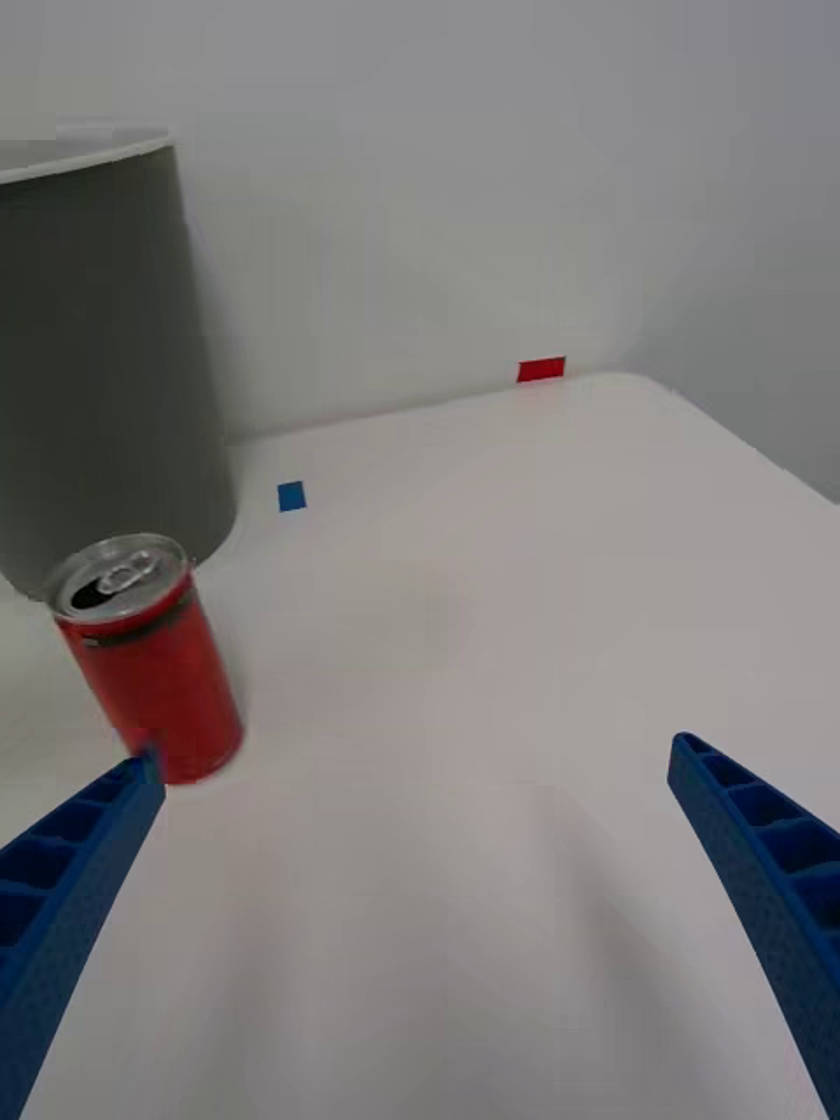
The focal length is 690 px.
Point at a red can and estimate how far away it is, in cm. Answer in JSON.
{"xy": [147, 665], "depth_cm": 26.1}
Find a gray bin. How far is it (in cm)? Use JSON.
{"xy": [97, 352], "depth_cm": 33.6}
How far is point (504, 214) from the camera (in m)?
0.53
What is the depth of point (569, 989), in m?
0.23
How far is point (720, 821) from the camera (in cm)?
12.3
